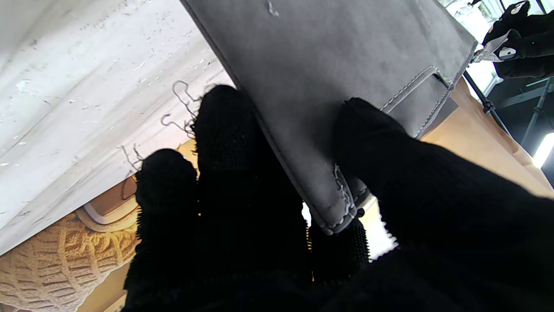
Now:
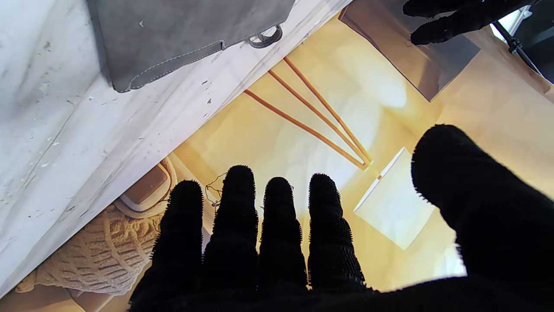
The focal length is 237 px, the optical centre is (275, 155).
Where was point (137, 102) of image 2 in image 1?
[121, 111]
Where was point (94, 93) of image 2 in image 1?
[76, 96]
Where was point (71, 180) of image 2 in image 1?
[31, 183]
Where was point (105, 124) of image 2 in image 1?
[82, 129]
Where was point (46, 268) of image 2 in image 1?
out of view
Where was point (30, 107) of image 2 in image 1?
[0, 102]
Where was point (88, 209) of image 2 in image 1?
[45, 216]
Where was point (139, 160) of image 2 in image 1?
[113, 170]
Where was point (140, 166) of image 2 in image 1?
[113, 176]
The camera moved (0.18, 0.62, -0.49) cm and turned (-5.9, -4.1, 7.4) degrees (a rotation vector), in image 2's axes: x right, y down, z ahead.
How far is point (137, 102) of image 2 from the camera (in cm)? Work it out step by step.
In image 1: (121, 111)
Lens distortion: small
With the camera's turn undone = (121, 111) rotated by (5.9, 4.1, -7.4) degrees = (136, 107)
Shift in y = 107 − 102 = 5 px, too small to triangulate
Depth ≈ 26.3 cm
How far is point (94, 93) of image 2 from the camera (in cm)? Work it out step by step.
In image 1: (76, 96)
Lens distortion: small
With the camera's turn undone = (76, 96) rotated by (5.9, 4.1, -7.4) degrees = (92, 98)
Shift in y = 98 − 93 = 5 px, too small to triangulate
Depth ≈ 20.1 cm
